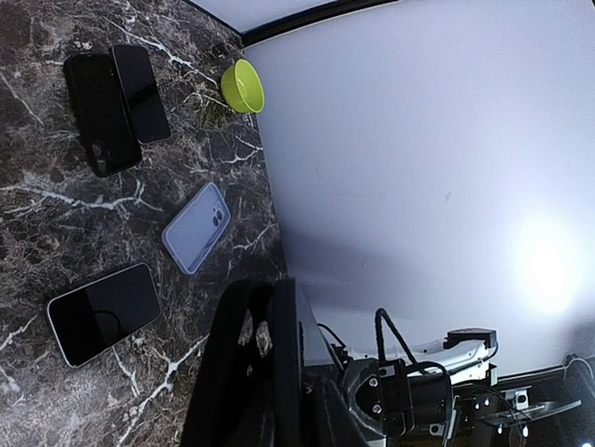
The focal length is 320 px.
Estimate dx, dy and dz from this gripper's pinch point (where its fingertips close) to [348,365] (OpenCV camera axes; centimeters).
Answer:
(3.9, 4.5, 11.6)

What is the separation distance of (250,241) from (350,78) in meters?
0.445

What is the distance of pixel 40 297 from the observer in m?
0.227

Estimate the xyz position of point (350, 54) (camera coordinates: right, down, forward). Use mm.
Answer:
(146, -406, 682)

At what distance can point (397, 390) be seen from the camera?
0.223 metres

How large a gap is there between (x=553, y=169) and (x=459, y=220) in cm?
26.8

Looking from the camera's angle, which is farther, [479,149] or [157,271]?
[479,149]

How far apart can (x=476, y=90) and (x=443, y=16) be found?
0.198 m

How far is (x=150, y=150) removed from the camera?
0.391m

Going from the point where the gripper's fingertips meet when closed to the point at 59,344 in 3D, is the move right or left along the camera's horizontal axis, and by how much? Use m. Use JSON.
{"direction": "left", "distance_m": 0.216}

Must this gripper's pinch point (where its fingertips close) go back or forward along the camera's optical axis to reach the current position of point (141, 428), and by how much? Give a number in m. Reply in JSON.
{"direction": "back", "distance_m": 0.031}

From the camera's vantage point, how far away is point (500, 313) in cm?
64.1

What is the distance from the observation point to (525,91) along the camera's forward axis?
21.39 inches

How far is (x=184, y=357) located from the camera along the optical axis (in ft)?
1.286

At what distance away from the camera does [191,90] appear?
1.603ft

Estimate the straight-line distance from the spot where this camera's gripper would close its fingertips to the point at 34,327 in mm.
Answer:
266

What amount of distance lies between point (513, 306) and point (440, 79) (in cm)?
56.4

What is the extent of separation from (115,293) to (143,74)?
29.1 cm

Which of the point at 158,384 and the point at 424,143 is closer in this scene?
the point at 158,384

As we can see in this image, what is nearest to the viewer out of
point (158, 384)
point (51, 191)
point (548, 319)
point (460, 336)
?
point (51, 191)

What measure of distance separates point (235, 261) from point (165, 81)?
1.051 ft

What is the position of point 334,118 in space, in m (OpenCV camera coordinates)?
(0.105, -0.250, 0.725)

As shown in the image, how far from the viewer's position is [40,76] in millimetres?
236

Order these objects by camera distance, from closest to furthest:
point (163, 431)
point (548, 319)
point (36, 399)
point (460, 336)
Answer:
1. point (163, 431)
2. point (36, 399)
3. point (460, 336)
4. point (548, 319)

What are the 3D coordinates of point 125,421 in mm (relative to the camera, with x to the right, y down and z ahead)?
(-184, 220, 278)

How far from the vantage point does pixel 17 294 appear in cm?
20.5
